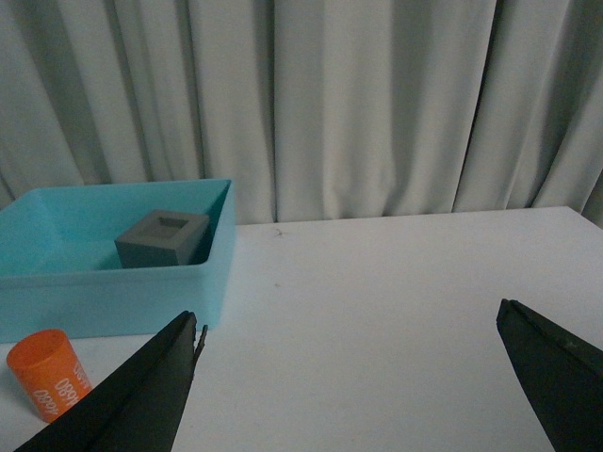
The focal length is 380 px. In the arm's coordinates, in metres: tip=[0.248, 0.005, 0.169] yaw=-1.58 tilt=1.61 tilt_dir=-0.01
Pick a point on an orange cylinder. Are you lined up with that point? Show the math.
Orange cylinder: at (47, 376)
Spot straight below the gripper: below the image
Offset right in the image ≈ -0.242 m
Offset up in the image ≈ 0.155 m
Image right, in the arm's axes = (cos(yaw), sin(yaw)) = (cos(-1.58), sin(-1.58)) = (-0.009, -1.000)
Image up, in the arm's axes = (-sin(yaw), cos(yaw)) = (1.000, -0.009)
Move = offset right · image right + offset up · image up = -0.242 · (-0.009, -1.000) + 0.155 · (1.000, -0.009) = (0.157, 0.241) m
Goal = tip + move = (0.248, 0.005) + (0.157, 0.241) = (0.405, 0.246) m
Distance to move = √(0.157² + 0.241²) = 0.288 m
Lined up (within 0.02 m)? 0.288 ≥ 0.02, so no
